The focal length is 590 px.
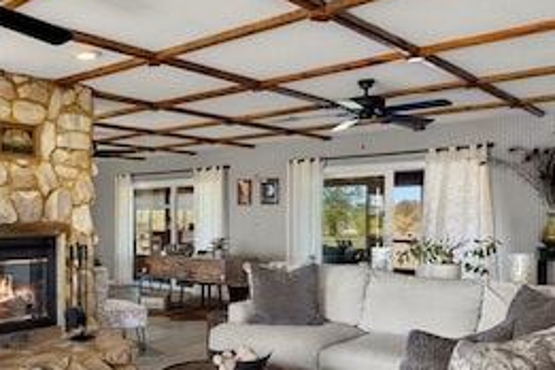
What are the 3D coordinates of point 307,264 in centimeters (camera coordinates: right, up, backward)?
(20, -67, -500)

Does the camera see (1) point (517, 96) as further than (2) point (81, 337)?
Yes

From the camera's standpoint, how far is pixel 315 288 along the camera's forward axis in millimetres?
4858

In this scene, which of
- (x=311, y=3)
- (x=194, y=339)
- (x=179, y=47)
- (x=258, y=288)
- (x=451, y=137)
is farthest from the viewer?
(x=451, y=137)

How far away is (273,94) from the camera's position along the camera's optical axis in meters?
5.61

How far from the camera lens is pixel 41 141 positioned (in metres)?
4.49

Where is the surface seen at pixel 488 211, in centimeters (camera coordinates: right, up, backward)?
(226, -34, -758)

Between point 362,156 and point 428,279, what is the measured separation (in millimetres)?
3908

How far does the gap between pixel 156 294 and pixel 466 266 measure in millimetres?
4443

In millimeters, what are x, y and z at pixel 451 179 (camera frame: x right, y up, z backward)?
(1934, 26, -7805)

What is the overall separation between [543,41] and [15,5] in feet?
11.0

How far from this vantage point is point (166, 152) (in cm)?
953

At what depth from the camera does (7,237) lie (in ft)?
13.4

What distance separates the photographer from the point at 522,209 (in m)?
7.58

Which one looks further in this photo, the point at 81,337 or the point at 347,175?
the point at 347,175

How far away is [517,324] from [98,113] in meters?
4.30

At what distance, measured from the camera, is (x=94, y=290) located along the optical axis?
4.73 m

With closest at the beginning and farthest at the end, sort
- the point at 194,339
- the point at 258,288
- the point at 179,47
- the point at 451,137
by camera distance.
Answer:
1. the point at 179,47
2. the point at 258,288
3. the point at 194,339
4. the point at 451,137

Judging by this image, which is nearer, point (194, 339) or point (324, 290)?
point (324, 290)

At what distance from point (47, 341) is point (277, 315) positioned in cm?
181

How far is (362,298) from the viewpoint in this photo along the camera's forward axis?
484cm

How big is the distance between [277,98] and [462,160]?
2.89 meters

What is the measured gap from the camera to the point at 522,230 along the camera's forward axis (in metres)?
7.57
